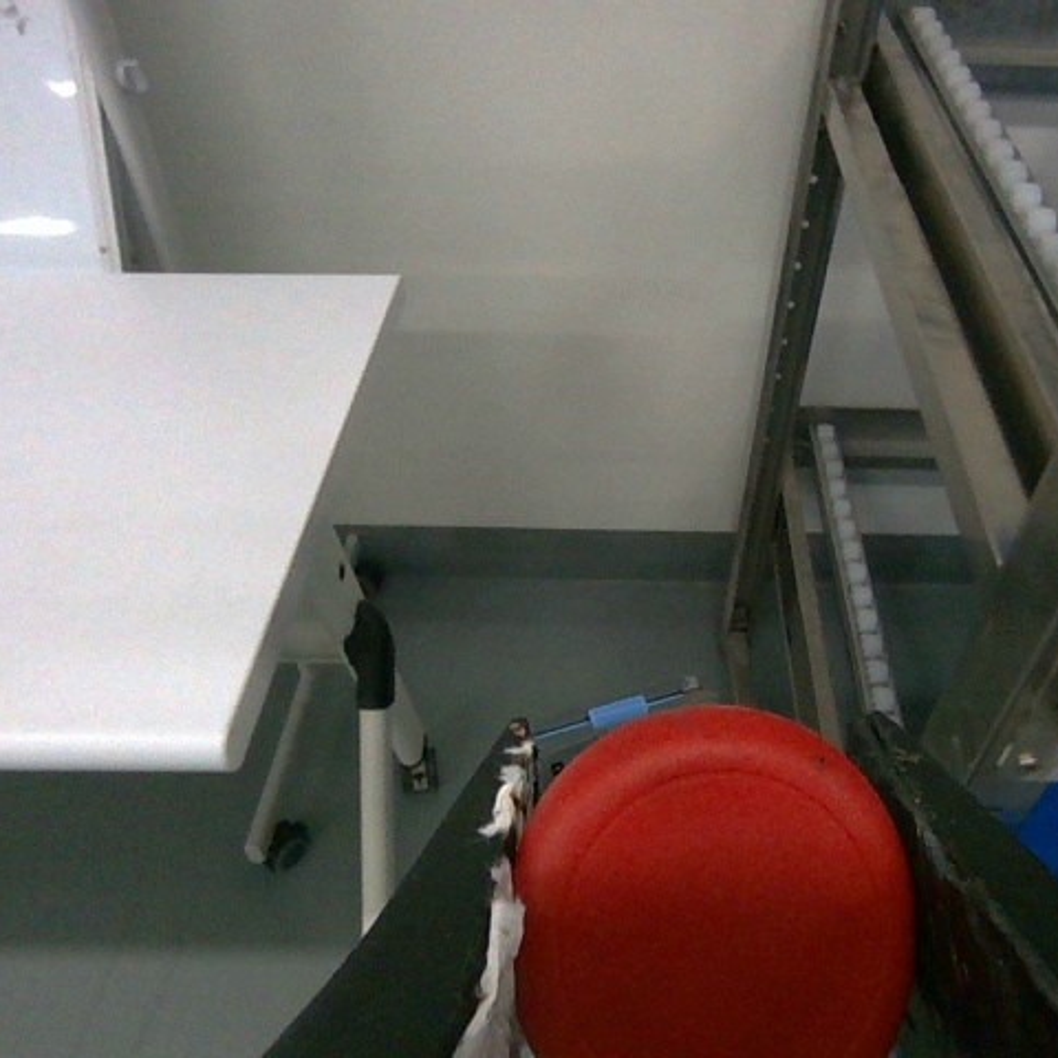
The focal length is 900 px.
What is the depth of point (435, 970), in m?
0.07
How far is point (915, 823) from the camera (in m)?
0.08
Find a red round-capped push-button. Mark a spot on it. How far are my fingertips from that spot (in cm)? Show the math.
Where the fingertips would meet: pixel (695, 759), depth ≈ 10.0 cm
Red round-capped push-button: pixel (713, 880), depth ≈ 7.7 cm
Forward = object depth − fingertip depth = 7.7 − 10.0 = -2.3 cm
Right of the fingertips ≈ 0.0 cm
Down from the fingertips ≈ 0.5 cm
Total distance = √(forward² + right² + down²) = √((-2.3)² + 0.0² + 0.5²) = 2.4 cm
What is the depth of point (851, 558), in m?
1.11
